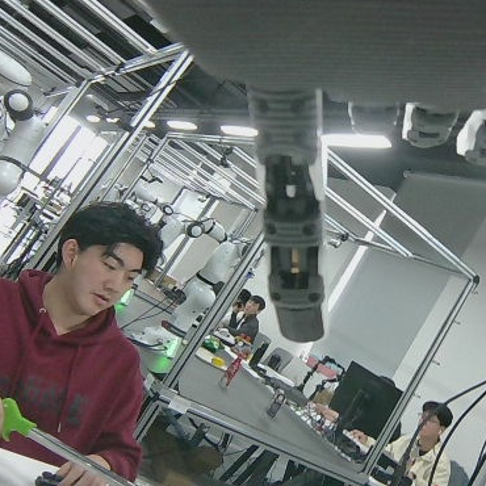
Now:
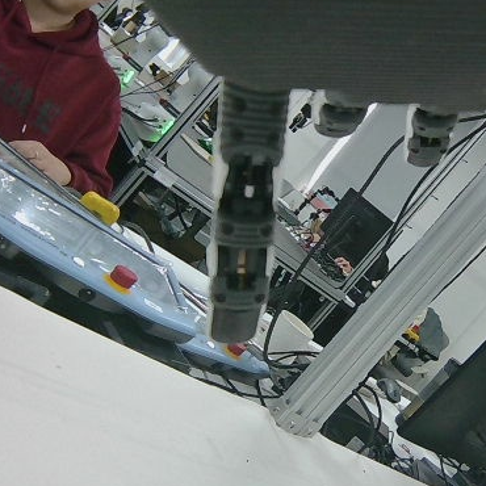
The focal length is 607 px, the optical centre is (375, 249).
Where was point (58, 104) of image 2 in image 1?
[87, 394]
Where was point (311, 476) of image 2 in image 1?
out of view
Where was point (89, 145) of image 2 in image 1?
[118, 422]
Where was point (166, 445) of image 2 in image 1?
out of view
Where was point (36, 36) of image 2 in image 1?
[61, 338]
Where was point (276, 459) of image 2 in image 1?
out of view
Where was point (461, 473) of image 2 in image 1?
out of view
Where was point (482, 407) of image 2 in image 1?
out of view
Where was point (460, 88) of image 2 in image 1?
on the gripper
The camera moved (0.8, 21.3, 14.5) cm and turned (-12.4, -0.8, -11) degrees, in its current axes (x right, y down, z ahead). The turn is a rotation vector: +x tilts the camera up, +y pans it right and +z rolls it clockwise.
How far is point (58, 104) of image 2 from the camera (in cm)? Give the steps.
Same point in image 1: (87, 394)
Lens distortion: small
With the camera's turn undone = (87, 394) rotated by (12.4, 0.8, 11) degrees = (93, 205)
Parallax in y = 205 - 104 = 101 px
Pixels from centre = 205 - 249 = -44 px
Depth = (focal length * move down - pixels from centre * move ahead) / parallax = (607 * 21.3 - (-44) * 14.5) / 101 = (12929.1 - (-638)) / 101 = 13567.1 / 101 = 134.3 cm
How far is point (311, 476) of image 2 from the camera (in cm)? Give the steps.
Same point in image 1: out of view, so can't triangulate
Estimated depth ≈ 70.4 cm
